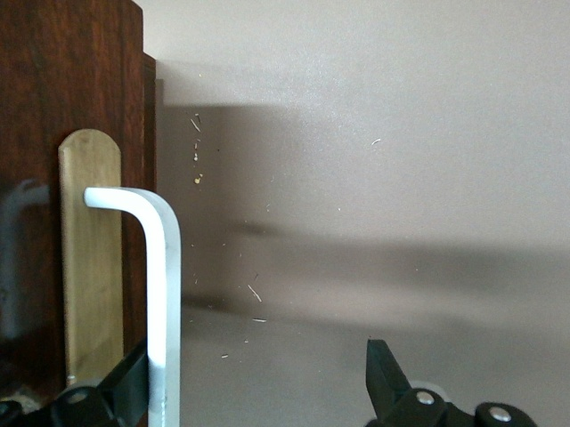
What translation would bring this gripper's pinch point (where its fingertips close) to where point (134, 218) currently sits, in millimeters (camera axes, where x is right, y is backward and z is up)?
(-66, -8, 62)

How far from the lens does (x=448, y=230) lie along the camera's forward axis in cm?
24.4

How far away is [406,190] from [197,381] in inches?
9.41

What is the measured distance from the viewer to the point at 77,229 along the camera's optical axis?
13.5cm

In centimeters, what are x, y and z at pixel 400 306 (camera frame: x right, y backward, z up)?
(8.4, -25.8, -6.7)

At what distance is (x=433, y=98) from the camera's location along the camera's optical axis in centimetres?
23.6

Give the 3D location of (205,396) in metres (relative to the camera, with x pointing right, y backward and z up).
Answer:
(-0.073, -0.303, -0.158)

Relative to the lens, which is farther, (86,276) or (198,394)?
(198,394)

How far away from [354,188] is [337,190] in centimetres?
1.2

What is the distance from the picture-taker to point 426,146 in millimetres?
241

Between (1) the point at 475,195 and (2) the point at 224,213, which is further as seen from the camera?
(2) the point at 224,213

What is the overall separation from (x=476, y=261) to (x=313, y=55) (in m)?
0.188

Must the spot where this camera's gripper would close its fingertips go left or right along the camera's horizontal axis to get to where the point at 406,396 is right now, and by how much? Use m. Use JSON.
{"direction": "right", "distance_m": 0.047}

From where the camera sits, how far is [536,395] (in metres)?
0.244

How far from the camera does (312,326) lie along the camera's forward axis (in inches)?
10.81

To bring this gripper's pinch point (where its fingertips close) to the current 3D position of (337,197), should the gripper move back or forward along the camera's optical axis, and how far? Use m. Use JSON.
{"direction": "forward", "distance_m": 0.094}

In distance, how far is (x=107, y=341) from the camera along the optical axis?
15.1 cm

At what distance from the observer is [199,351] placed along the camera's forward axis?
299 mm

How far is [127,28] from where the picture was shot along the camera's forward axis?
16.2 cm

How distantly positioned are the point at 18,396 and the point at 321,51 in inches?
9.96

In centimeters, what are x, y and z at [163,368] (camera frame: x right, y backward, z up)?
(-4.7, -13.0, -5.8)

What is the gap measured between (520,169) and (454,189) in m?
0.043

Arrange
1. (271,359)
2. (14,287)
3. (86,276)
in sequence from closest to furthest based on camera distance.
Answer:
(14,287), (86,276), (271,359)

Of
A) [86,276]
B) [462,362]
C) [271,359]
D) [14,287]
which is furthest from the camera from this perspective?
[271,359]

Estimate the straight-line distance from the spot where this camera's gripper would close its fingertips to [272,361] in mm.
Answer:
134

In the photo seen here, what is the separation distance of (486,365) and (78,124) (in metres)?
0.294

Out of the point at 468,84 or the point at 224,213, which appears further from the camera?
the point at 224,213
